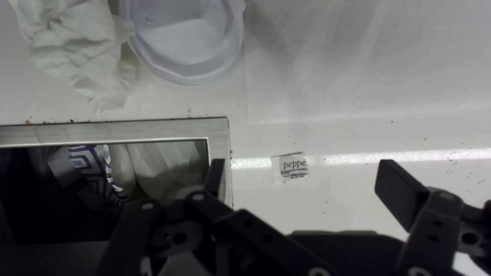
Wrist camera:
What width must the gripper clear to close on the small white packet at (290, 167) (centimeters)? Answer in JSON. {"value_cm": 2.9}
